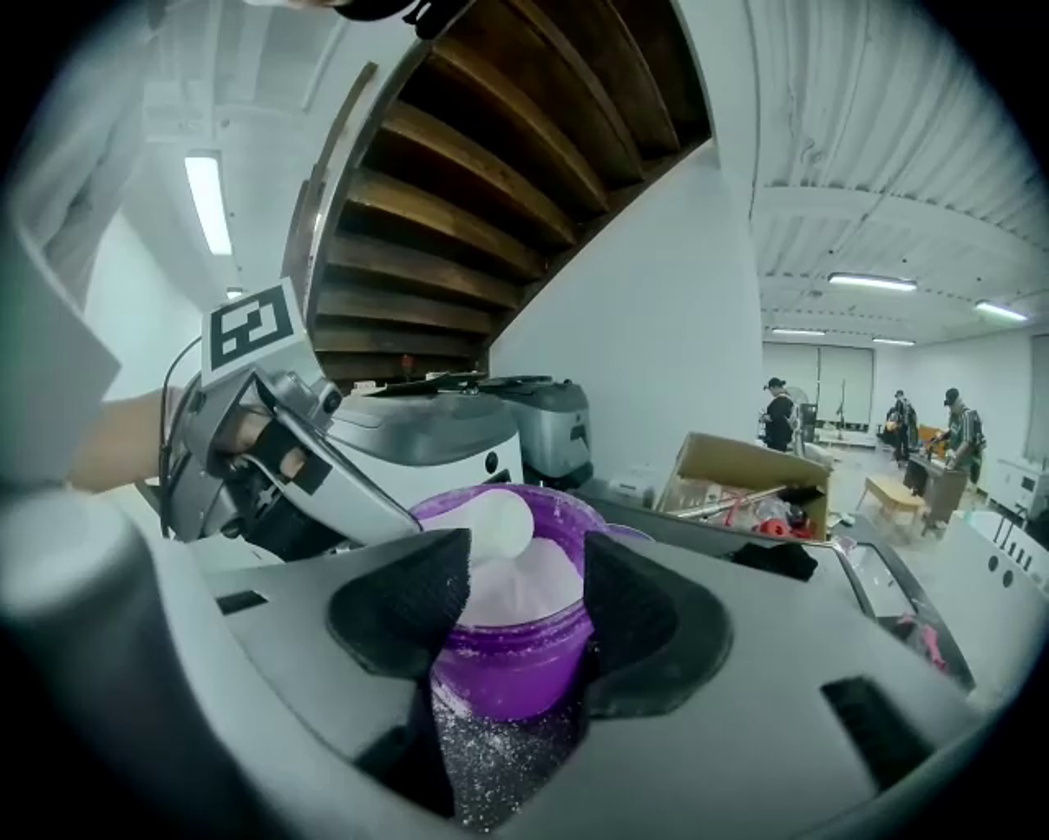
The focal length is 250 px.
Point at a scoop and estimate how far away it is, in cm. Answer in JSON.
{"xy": [500, 524], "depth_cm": 15.5}
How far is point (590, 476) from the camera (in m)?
1.33
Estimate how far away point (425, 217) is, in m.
0.84
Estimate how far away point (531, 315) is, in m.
1.65
